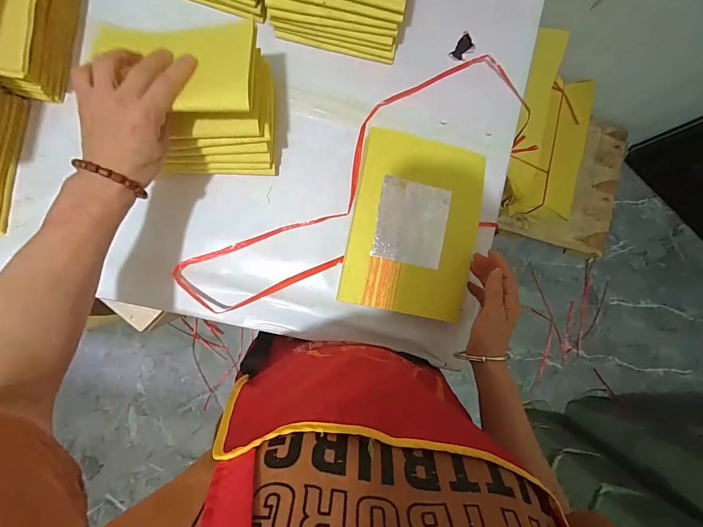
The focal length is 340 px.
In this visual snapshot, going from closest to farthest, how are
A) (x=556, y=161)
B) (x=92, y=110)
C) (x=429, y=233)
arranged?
(x=92, y=110) → (x=429, y=233) → (x=556, y=161)

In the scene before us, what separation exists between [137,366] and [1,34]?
115.2cm

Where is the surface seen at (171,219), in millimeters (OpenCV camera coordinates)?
(-223, -55, 442)

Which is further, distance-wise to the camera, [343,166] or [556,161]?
[556,161]

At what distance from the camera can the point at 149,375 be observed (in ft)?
4.168

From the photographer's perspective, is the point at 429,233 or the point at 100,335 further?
the point at 100,335

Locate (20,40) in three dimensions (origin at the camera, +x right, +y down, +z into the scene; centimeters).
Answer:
(-34.8, -23.6, 38.7)

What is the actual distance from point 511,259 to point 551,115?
569mm

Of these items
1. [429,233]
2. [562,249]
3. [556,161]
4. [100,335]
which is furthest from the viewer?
[562,249]

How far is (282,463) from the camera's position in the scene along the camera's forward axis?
0.620ft

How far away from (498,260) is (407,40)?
0.343 m

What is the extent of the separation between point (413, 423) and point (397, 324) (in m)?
0.217

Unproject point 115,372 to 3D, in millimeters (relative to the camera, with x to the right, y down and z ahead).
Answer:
(-851, 397, 1277)

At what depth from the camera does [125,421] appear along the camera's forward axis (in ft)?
4.135

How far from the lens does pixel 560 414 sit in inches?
56.81

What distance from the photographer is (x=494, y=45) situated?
0.492 metres

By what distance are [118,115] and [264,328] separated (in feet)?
0.880

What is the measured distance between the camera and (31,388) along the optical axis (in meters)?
0.253

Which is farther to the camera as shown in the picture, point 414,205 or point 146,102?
point 414,205

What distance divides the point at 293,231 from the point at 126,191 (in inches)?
7.46

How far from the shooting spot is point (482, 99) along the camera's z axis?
0.488 m

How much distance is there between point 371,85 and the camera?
1.594 feet

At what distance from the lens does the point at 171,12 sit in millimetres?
517
